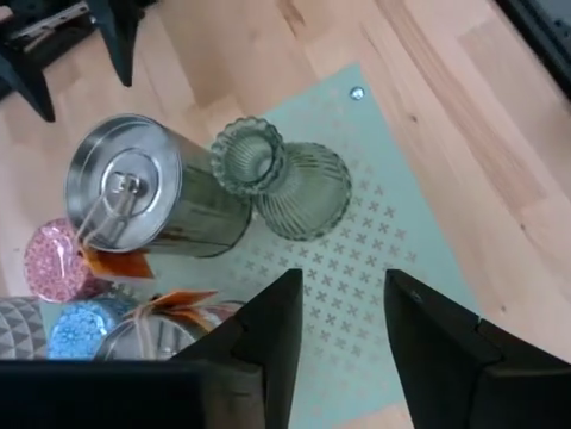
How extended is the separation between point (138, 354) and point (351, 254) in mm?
138

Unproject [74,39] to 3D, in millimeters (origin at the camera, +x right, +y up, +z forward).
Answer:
(-295, 244, 553)

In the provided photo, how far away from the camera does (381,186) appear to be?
25.5 centimetres

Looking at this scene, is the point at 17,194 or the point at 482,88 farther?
the point at 17,194

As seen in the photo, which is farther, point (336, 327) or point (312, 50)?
point (312, 50)

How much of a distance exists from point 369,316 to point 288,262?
6.5 centimetres

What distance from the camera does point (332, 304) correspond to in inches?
9.99

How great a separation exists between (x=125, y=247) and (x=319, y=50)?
0.328 m

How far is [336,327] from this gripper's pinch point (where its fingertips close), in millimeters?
153

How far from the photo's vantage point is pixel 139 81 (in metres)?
0.511

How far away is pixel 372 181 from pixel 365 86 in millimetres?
69

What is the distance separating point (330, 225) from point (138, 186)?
12.2 cm

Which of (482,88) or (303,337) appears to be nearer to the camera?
(303,337)

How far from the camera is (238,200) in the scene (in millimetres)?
263

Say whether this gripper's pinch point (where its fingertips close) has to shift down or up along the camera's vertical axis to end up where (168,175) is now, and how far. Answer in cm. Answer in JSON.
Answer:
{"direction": "up", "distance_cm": 4.1}

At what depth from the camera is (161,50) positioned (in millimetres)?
507

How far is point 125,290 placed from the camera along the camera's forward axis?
0.310 m

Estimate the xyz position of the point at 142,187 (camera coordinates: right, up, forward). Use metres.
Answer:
(-0.078, 0.015, 0.214)

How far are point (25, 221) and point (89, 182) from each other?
40.4 cm

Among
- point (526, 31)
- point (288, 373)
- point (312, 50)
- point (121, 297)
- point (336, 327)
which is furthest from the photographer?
point (312, 50)

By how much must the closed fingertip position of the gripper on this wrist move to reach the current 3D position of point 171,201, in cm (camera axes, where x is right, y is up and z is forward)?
(-7.5, 2.7, 9.5)

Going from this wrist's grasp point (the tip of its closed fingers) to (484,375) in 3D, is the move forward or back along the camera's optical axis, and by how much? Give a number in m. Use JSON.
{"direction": "back", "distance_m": 0.054}

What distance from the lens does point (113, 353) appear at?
19.9 centimetres

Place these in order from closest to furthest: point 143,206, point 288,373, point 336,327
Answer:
point 288,373 < point 143,206 < point 336,327

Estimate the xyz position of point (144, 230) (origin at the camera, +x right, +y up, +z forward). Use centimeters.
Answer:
(-7.3, -0.8, 20.5)

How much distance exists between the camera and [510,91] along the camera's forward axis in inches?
14.16

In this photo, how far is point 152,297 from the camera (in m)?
0.299
